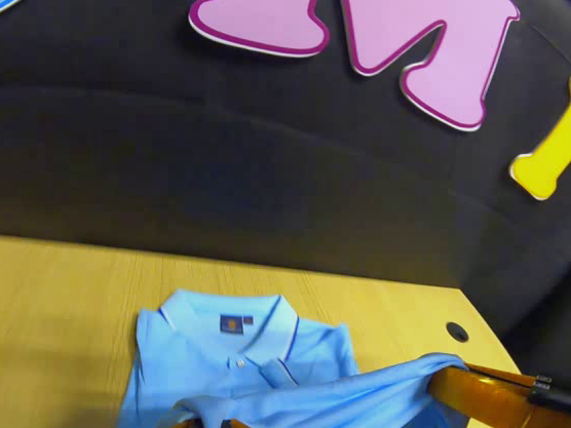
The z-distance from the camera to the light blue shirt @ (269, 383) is 0.29 meters.
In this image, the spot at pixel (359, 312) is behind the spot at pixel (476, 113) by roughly 0.12 meters.
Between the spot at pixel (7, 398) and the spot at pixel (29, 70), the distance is 0.33 meters.
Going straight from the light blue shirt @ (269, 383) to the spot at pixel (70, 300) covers 0.24 meters.
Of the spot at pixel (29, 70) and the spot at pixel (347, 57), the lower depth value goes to the spot at pixel (29, 70).
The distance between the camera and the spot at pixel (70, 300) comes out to 0.30 meters.
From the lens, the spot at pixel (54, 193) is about 0.30 meters away.
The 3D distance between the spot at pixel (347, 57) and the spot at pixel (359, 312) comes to 0.37 meters.
